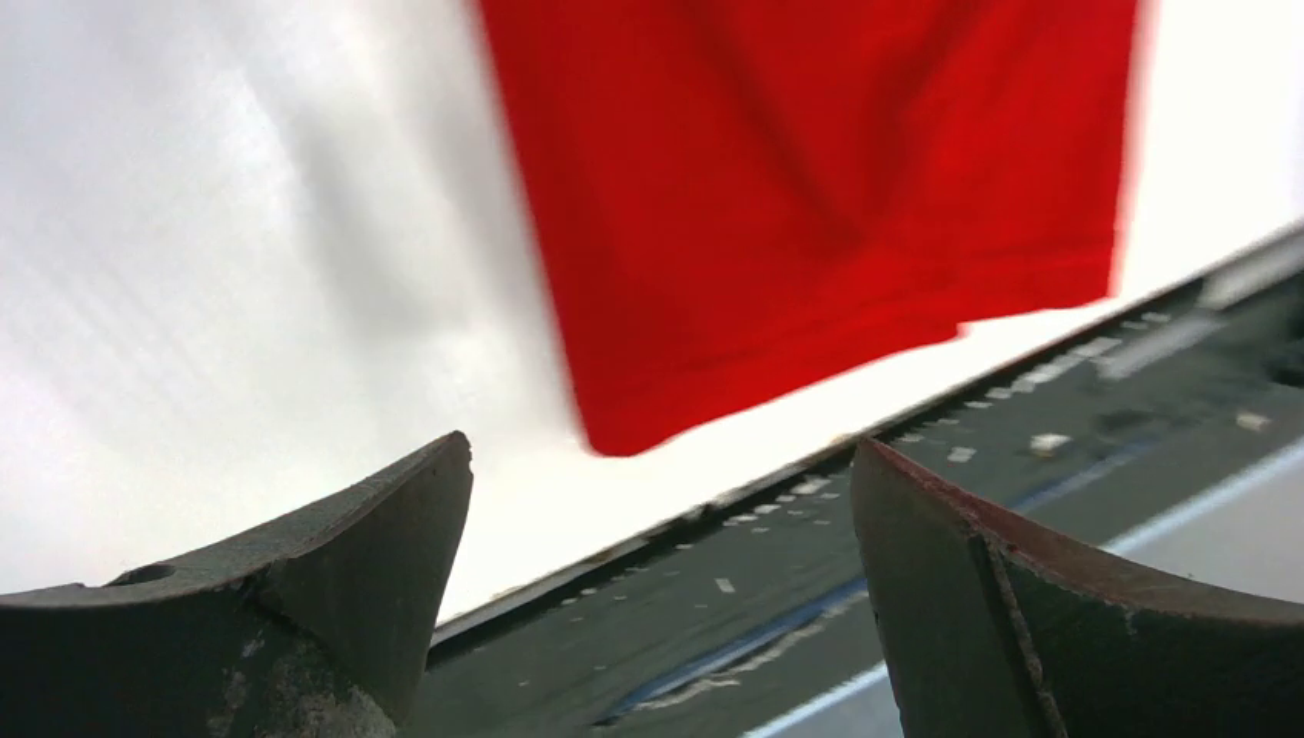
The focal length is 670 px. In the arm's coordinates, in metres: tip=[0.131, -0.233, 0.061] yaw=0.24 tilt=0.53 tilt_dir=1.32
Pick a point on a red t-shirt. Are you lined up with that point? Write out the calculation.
Red t-shirt: pixel (821, 169)
Spot straight below the gripper: (611, 363)
Offset right in the picture ≈ 0.060 m
Offset up in the picture ≈ 0.054 m
Picture right, in the arm's axes = (cos(yaw), sin(yaw)) = (cos(0.24), sin(0.24)) = (0.971, 0.238)
Picture up, in the arm's axes = (-sin(yaw), cos(yaw)) = (-0.238, 0.971)
Move = offset right × picture right + offset up × picture up = 0.060 × (0.971, 0.238) + 0.054 × (-0.238, 0.971) = (0.045, 0.067) m
Goal = tip + move = (0.131, -0.233) + (0.045, 0.067) = (0.176, -0.166) m
Length of the move = √(0.045² + 0.067²) = 0.081 m
Lined up (within 0.02 m)? 0.081 ≥ 0.02, so no
